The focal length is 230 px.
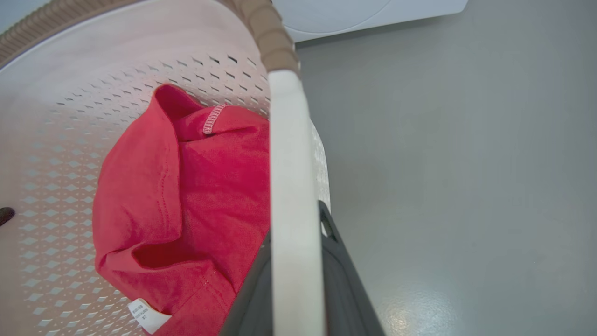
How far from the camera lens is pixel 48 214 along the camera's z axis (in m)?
0.197

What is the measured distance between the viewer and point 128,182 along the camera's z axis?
0.163 m
